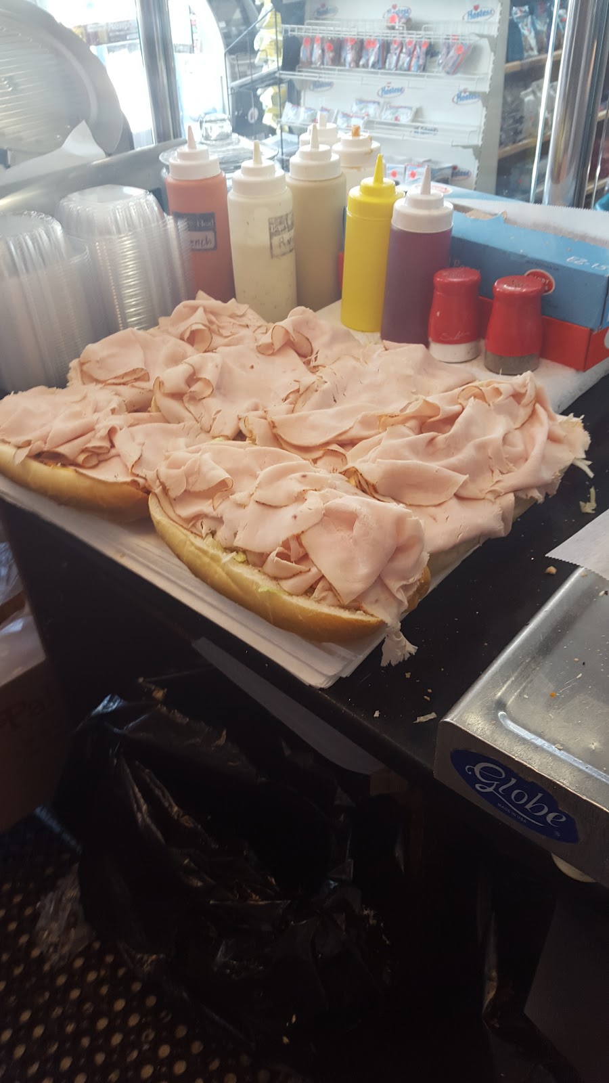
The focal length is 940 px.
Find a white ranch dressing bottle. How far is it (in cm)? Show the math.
Pixel: (318, 222)
Opposite edges: (315, 124), (318, 308)
Apparent size = √((318 - 315)² + (308 - 124)²) = 184 px
Actual size ≈ 24.1 cm
Distance = focal length × actual size / apparent size = 940 × 24.1 / 184 = 123.1 cm
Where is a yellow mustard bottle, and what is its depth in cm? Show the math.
Pixel: (367, 252)
Opposite edges: (358, 329), (379, 154)
Apparent size = √((379 - 358)² + (329 - 154)²) = 176 px
Actual size ≈ 22.0 cm
Distance = focal length × actual size / apparent size = 940 × 22.0 / 176 = 117.5 cm
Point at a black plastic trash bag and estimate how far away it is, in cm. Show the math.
Pixel: (220, 866)
Opposite edges: (93, 714), (350, 1019)
Apparent size = √((350 - 93)² + (1019 - 714)²) = 399 px
Actual size ≈ 47.3 cm
Distance = focal length × actual size / apparent size = 940 × 47.3 / 399 = 111.4 cm
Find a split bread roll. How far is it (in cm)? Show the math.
Pixel: (268, 587)
Opposite edges: (155, 528), (380, 631)
Apparent size = √((380 - 155)² + (631 - 528)²) = 247 px
Actual size ≈ 21.5 cm
Distance = focal length × actual size / apparent size = 940 × 21.5 / 247 = 81.8 cm
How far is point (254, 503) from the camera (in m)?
0.858
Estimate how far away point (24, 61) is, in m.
1.220
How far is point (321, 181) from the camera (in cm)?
120.4
